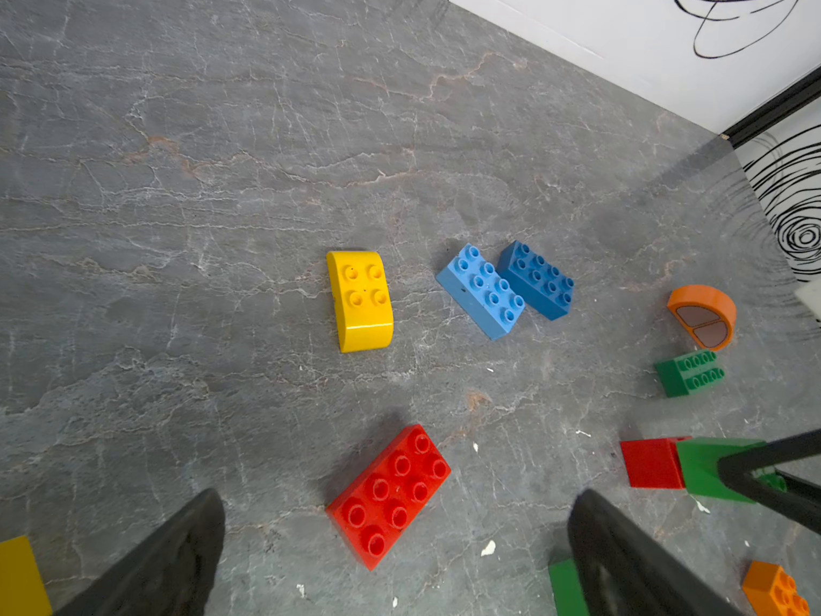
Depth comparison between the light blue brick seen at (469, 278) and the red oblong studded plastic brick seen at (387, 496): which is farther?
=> The light blue brick
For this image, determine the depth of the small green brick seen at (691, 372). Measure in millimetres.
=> 335 millimetres
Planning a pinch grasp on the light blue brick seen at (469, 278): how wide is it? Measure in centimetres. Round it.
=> 4 centimetres
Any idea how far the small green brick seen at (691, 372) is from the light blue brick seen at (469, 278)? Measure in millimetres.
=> 245 millimetres
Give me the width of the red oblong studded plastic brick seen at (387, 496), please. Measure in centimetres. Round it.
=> 4 centimetres
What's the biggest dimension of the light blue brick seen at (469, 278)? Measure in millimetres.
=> 62 millimetres
